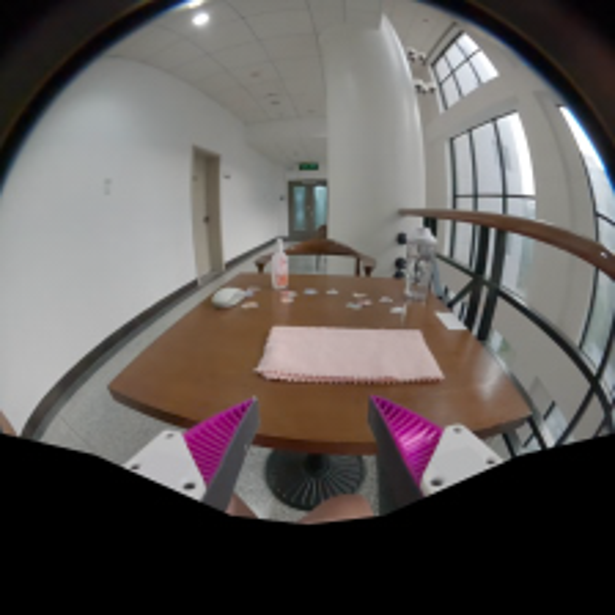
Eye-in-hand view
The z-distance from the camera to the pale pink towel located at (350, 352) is 37cm.
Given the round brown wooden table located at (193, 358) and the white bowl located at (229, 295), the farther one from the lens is the white bowl.
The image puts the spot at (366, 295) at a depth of 66cm.
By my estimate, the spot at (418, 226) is 154cm from the camera.
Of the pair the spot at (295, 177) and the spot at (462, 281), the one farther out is the spot at (295, 177).
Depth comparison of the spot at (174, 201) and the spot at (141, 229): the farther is the spot at (174, 201).
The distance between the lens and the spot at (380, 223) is 157cm.
